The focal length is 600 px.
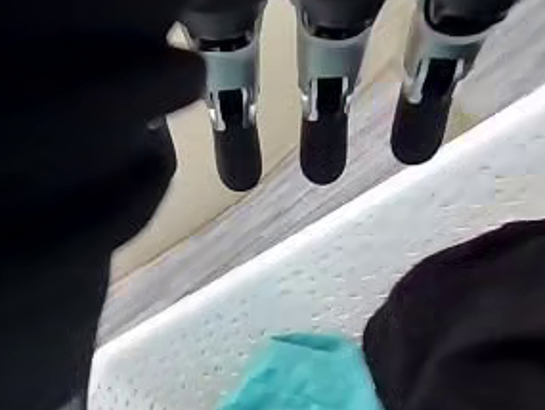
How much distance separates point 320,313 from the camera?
353 mm

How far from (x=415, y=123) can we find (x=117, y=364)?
266 mm

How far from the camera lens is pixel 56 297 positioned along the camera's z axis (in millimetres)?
65

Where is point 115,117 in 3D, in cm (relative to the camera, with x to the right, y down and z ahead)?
(-1.6, -0.9, 6.0)

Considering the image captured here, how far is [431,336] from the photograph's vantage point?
0.829 ft

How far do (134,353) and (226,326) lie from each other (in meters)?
0.062

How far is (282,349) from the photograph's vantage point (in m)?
0.312

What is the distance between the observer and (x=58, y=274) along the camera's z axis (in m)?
0.063

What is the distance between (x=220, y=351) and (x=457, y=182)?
17.0 centimetres

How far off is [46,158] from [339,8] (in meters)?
0.095

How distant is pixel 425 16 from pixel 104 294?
99 mm

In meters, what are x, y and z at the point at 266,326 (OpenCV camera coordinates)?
(-0.004, 0.074, 0.360)

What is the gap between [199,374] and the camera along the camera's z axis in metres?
0.377

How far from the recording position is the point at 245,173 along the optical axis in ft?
0.659

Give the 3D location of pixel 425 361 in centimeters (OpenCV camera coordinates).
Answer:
(6.2, 6.4, 24.9)

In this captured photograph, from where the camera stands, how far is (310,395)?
0.295 metres

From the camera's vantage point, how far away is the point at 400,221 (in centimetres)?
32.6
